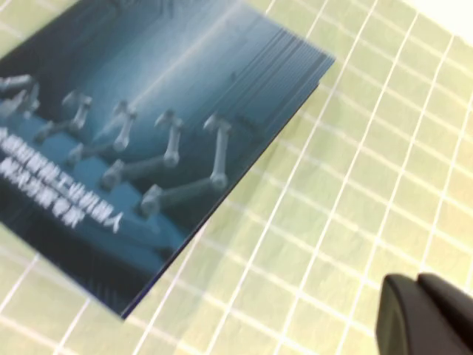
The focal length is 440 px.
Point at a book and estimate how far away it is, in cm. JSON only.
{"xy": [140, 134], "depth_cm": 36.5}
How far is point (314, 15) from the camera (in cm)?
47.9
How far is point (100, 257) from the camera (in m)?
0.319
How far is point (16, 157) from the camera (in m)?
0.334
